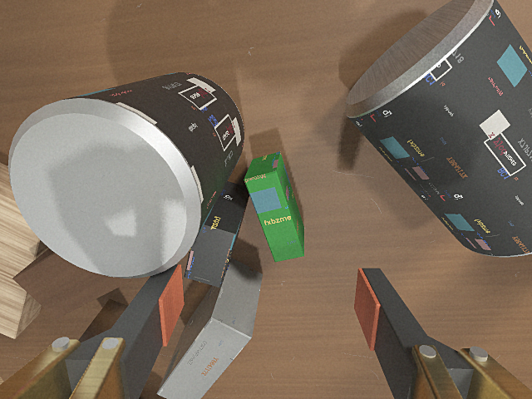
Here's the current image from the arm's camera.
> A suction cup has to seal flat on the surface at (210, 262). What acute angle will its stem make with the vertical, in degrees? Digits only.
0
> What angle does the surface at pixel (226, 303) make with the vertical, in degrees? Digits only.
0
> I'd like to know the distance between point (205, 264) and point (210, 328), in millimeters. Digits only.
48
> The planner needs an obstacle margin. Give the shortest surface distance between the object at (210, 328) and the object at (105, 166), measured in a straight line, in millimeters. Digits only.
65
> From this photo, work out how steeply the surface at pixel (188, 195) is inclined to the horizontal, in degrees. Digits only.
44
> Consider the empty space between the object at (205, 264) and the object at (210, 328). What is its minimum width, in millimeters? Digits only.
23
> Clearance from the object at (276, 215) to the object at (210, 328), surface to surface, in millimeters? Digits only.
40
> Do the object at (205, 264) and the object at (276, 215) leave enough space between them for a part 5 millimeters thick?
yes
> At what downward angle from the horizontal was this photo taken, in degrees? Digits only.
64
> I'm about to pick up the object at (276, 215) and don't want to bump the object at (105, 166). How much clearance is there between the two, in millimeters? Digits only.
8
